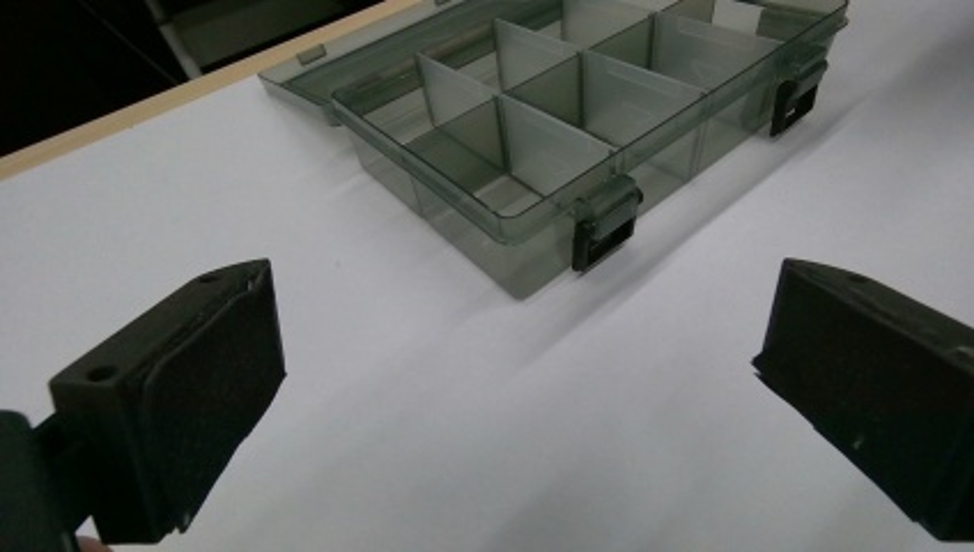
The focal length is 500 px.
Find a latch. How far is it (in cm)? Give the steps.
Position in the image: (609, 210)
Edges: (575, 243), (641, 194)
Size in pixels = √((641 − 575)² + (243 − 194)²) = 82 px
Actual size ≈ 2.8 cm
Depth = focal length × actual size ÷ size in pixels = 500 × 2.8 ÷ 82 = 17.1 cm
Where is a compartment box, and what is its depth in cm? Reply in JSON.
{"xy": [589, 90], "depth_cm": 22.8}
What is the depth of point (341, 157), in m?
0.266
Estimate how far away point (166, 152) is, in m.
0.300
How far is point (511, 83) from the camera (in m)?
0.273
